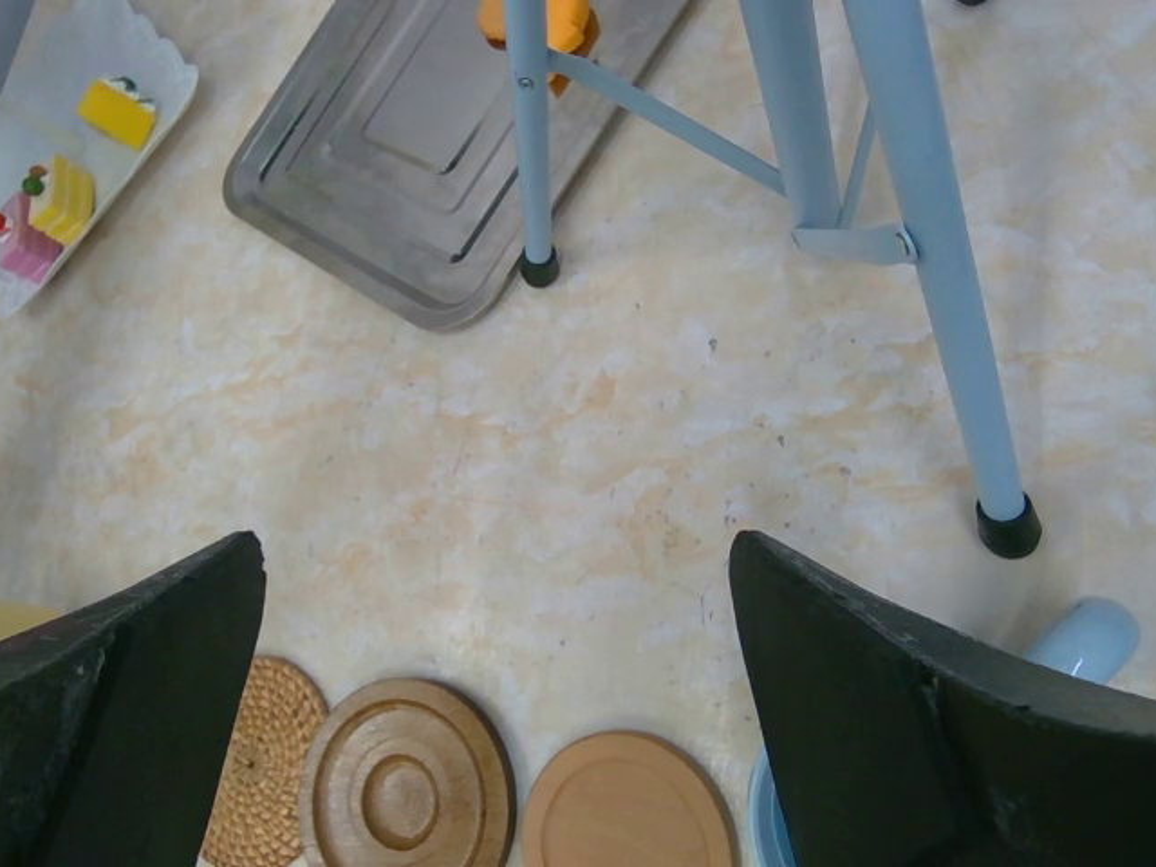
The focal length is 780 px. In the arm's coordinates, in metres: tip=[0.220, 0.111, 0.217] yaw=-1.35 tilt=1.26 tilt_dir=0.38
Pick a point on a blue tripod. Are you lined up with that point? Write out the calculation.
Blue tripod: pixel (923, 242)
Going straight down, the gripper lands at: (723, 645)
Gap right in the image ≈ 0.086 m
Gap up in the image ≈ 0.079 m
Image right, in the arm's axes = (cos(yaw), sin(yaw)) = (cos(-1.35), sin(-1.35)) = (0.219, -0.976)
Image up, in the arm's axes = (-sin(yaw), cos(yaw)) = (0.976, 0.219)
Move = gap right * image right + gap up * image up = 0.086 * (0.219, -0.976) + 0.079 * (0.976, 0.219) = (0.096, -0.067) m
Goal = tip + move = (0.220, 0.111) + (0.096, -0.067) = (0.316, 0.044) m
Length of the move = sqrt(0.096^2 + (-0.067)^2) = 0.117 m
Lined up (within 0.02 m)? 0.117 >= 0.02, so no
